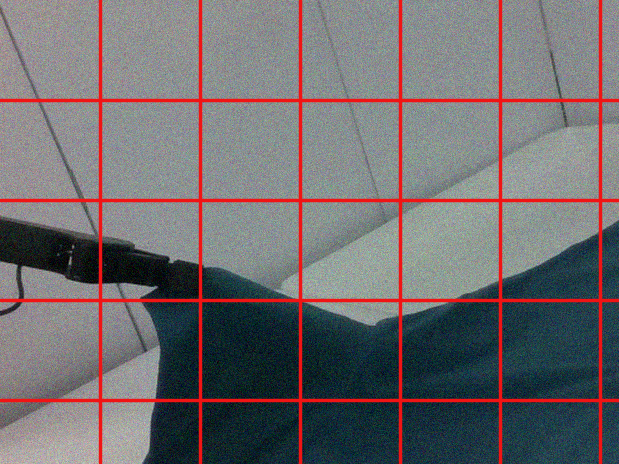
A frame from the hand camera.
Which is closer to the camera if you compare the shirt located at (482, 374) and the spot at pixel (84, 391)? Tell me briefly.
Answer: The shirt located at (482, 374), it seems.
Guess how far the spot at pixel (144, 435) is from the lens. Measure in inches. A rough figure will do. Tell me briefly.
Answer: It's roughly 27 inches from the lens.
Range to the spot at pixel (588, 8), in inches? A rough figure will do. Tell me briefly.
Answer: Looks like 44 inches.
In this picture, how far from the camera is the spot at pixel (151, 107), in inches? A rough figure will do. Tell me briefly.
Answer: Estimated at 35 inches.
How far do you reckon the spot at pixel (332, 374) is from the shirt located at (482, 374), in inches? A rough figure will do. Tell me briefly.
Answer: 5 inches or so.
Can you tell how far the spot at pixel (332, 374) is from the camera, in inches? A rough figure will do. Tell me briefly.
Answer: I'd say 24 inches.
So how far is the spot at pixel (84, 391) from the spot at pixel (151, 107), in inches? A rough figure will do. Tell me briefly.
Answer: The distance is about 13 inches.
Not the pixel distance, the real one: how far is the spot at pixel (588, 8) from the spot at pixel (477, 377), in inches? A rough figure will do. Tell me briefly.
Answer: About 30 inches apart.
